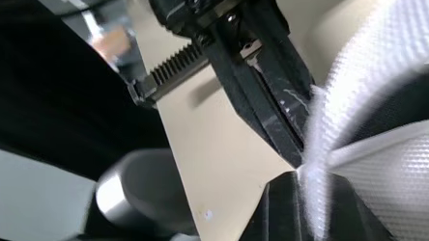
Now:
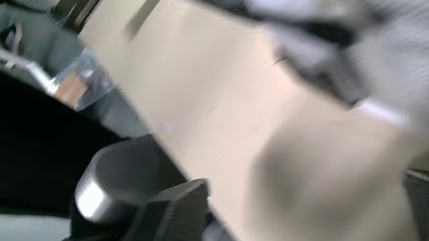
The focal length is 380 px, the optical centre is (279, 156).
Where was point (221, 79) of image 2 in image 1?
hidden
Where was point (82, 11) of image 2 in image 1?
[161, 89]
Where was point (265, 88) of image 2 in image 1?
hidden
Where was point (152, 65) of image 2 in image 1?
[206, 144]
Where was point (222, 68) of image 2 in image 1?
hidden
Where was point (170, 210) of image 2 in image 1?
on the gripper
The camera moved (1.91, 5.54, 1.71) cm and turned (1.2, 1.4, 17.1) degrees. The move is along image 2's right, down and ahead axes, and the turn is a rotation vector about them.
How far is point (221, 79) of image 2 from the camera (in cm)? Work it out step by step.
Match in image 1: hidden, so can't triangulate
Estimated depth ≈ 15.7 cm
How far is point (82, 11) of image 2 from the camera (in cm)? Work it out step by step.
Match in image 1: (161, 89)
Lens distortion: small
Without the rotation = (161, 89) rotated by (-1.2, -1.4, -17.1) degrees = (138, 136)
Parallax in y = 136 - 11 = 125 px
Pixels from centre = 136 - 156 = -20 px
Depth = (focal length × move down - pixels from centre × move ahead) / parallax = (380 × 5.54 - (-20) × 1.71) / 125 = (2105.2 - (-34.2)) / 125 = 2139.4 / 125 = 17.1 cm
